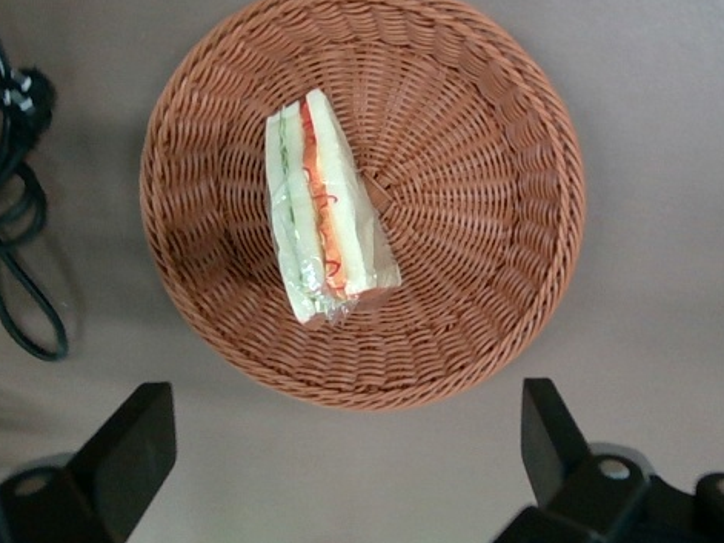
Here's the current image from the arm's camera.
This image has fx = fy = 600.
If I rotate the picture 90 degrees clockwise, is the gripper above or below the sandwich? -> Below
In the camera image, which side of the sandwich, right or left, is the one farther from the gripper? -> Left
